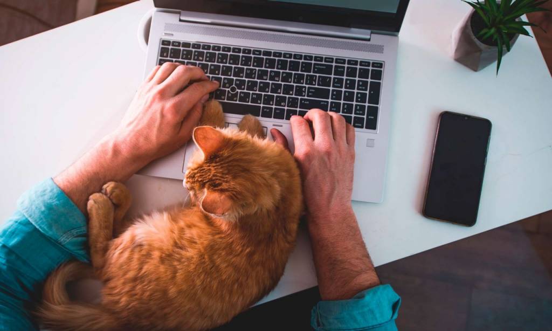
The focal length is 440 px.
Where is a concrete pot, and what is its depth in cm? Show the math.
Location: (474, 46)
Endpoints: (453, 32), (495, 61)
Span in pixels = √((495 − 453)² + (61 − 32)²) = 51 px
Real span ≈ 7.5 cm
Distance = focal length × real span ÷ span in pixels = 440 × 7.5 ÷ 51 = 64.7 cm
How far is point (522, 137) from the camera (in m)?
0.664
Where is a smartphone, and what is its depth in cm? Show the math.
Location: (457, 169)
Endpoints: (449, 220), (465, 115)
Span in pixels = √((465 − 449)² + (220 − 115)²) = 106 px
Real span ≈ 15.6 cm
Distance = focal length × real span ÷ span in pixels = 440 × 15.6 ÷ 106 = 64.8 cm
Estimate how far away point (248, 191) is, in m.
0.599
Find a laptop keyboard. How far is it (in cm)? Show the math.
Location: (283, 81)
Endpoints: (159, 57), (378, 97)
Span in pixels = √((378 − 159)² + (97 − 57)²) = 223 px
Real span ≈ 33.0 cm
Distance = focal length × real span ÷ span in pixels = 440 × 33.0 ÷ 223 = 65.1 cm
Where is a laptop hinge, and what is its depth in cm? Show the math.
Location: (276, 25)
Endpoints: (180, 15), (370, 35)
Span in pixels = √((370 − 180)² + (35 − 15)²) = 191 px
Real span ≈ 28.5 cm
Distance = focal length × real span ÷ span in pixels = 440 × 28.5 ÷ 191 = 65.7 cm
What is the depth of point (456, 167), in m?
0.643
